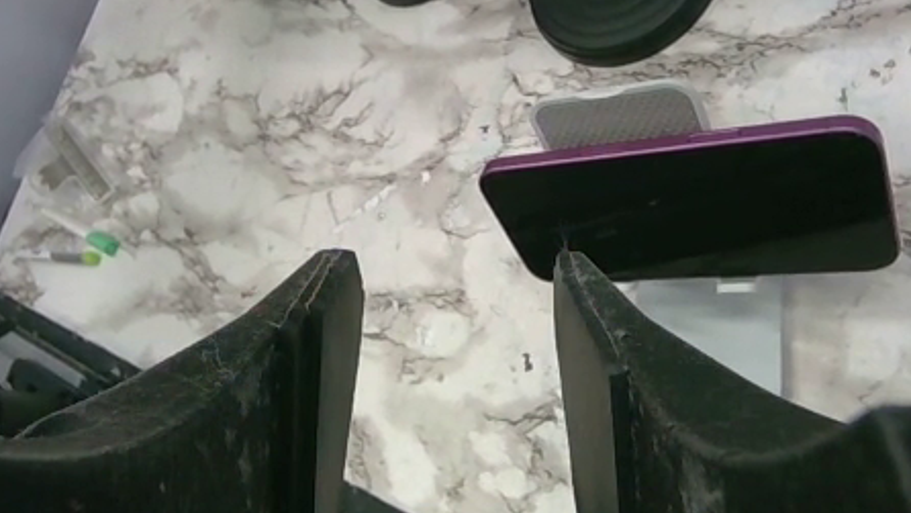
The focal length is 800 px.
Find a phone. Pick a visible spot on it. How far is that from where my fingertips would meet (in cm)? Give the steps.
Where the fingertips would meet: at (452, 270), depth ≈ 14.9 cm
Phone: at (693, 201), depth ≈ 28.8 cm
Ahead = object depth − fingertip depth = 28.8 − 14.9 = 13.9 cm
Right of the fingertips ≈ 8.1 cm
Down from the fingertips ≈ -0.7 cm
Total distance = √(ahead² + right² + down²) = √(13.9² + 8.1² + (-0.7)²) = 16.1 cm
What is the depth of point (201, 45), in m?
0.660
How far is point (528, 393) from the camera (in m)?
0.398
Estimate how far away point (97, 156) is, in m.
0.692
